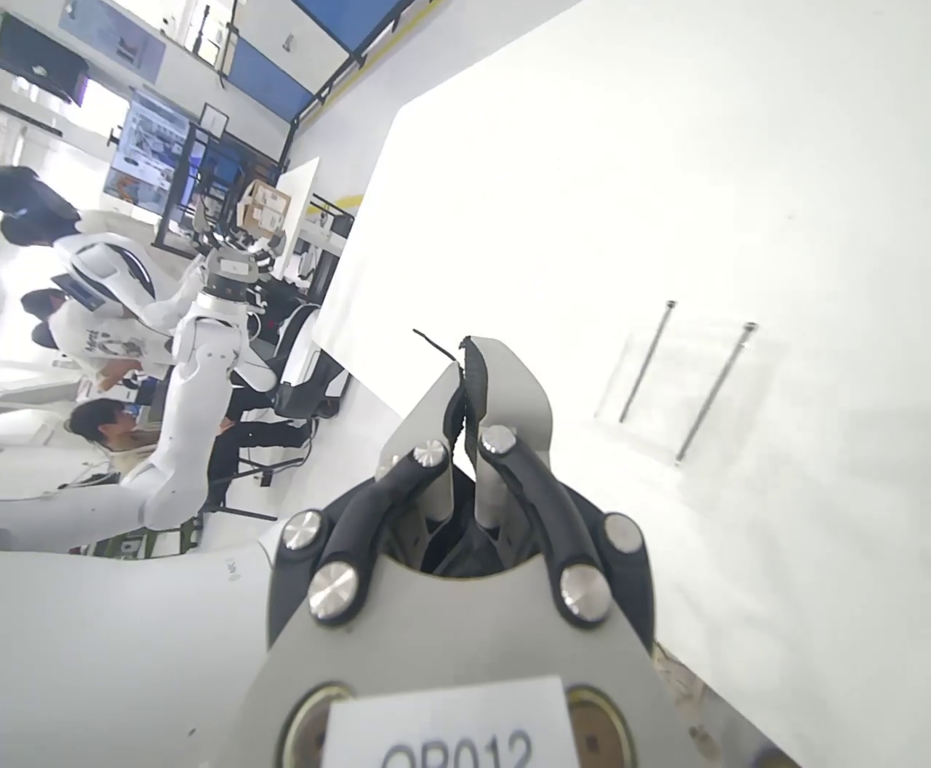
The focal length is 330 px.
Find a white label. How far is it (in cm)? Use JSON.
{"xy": [515, 724], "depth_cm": 4.4}
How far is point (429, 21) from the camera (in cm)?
233.6
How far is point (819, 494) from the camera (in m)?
0.18
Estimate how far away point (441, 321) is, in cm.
47.7
